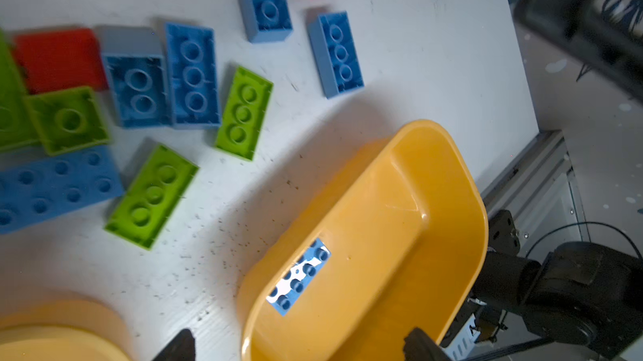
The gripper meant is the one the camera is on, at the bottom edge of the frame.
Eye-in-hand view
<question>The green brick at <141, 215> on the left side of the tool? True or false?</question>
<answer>True</answer>
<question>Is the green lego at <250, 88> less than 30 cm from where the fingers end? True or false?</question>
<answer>True</answer>
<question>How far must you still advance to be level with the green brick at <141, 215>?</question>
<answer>About 9.9 cm, forward only.</answer>
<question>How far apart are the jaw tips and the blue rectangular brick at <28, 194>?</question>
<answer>17.0 cm, roughly.</answer>
